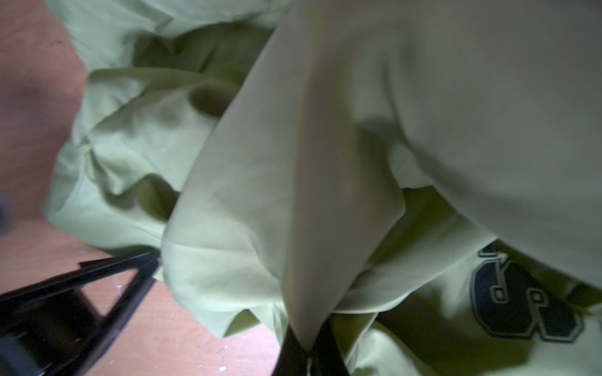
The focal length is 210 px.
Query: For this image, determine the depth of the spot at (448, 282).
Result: Looking through the camera, the spot at (448, 282) is about 11.3 cm away.
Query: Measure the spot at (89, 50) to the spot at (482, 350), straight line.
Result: The direct distance between the spot at (89, 50) and the spot at (482, 350) works out to 25.9 cm.
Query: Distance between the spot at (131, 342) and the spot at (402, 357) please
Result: The estimated distance from the spot at (402, 357) to the spot at (131, 342) is 31.1 cm.
